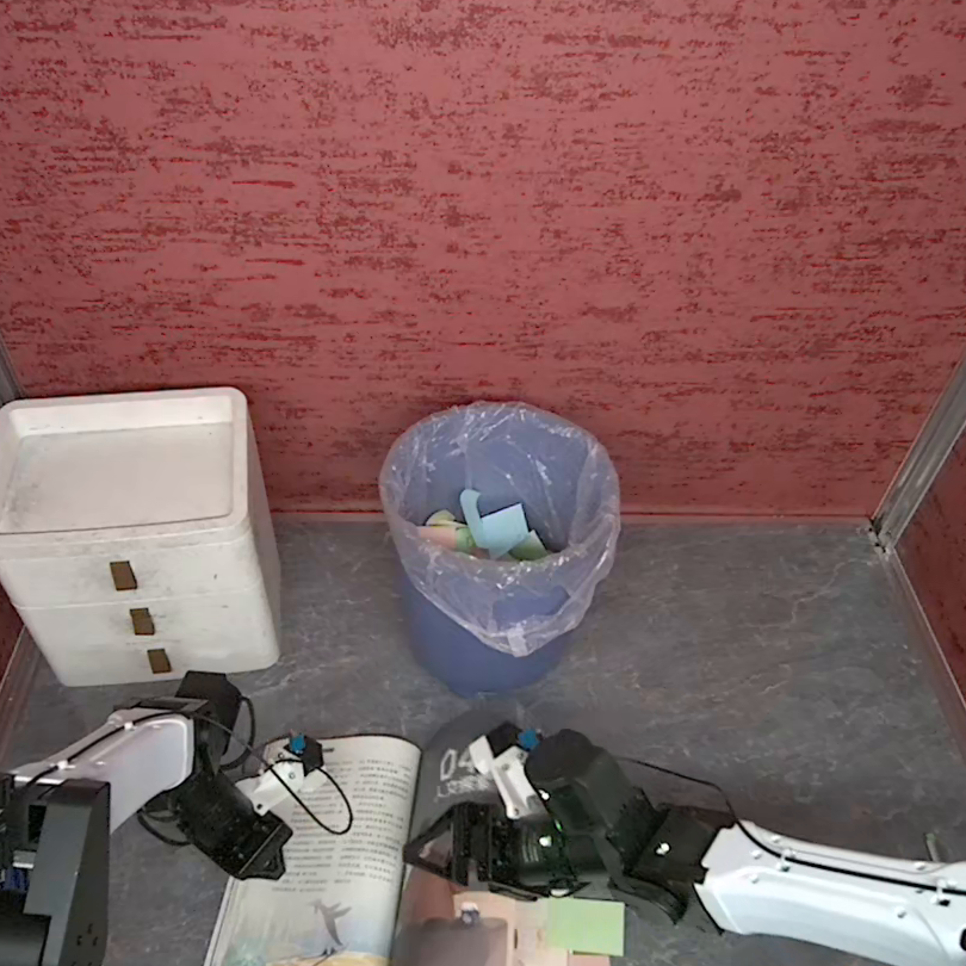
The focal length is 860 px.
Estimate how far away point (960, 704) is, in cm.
110.6
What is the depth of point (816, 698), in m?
1.048
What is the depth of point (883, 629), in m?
1.129
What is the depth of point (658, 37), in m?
0.789
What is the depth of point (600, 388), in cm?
108.9
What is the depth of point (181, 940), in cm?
86.3
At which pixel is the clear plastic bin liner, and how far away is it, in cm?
(544, 470), 99.2 cm
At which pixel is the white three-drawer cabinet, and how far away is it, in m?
(135, 531), 0.876 m
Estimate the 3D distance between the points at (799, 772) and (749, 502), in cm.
43.7
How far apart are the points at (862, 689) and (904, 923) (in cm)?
63.8
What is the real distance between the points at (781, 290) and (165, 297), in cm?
71.0
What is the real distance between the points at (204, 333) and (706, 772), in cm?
78.4
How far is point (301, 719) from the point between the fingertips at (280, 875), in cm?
19.5
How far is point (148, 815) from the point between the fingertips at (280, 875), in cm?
19.9
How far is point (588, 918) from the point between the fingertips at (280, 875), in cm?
31.7
